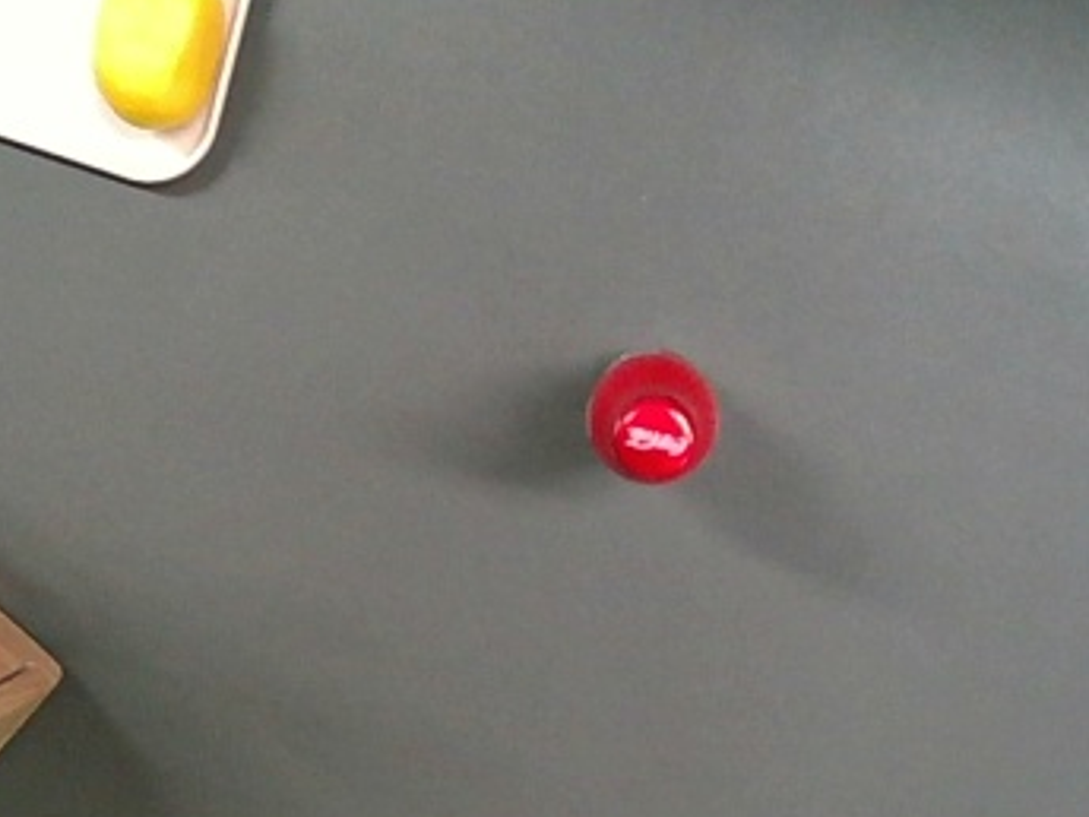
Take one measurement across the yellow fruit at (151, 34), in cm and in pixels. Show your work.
True span ≈ 5.4 cm
Endpoints: (96, 34), (223, 34)
Span in the image = 223 − 96 = 127 px
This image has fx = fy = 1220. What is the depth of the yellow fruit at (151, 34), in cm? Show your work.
Distance from the camera = focal length × true span ÷ span in the image = 1220 × 5.4 ÷ 127 = 51.9 cm
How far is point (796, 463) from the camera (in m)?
0.597
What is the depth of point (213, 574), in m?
0.629
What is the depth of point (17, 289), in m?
0.605
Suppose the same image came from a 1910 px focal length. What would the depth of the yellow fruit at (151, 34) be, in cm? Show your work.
Distance from the camera = focal length × true span ÷ span in the image = 1910 × 5.4 ÷ 127 = 81.2 cm
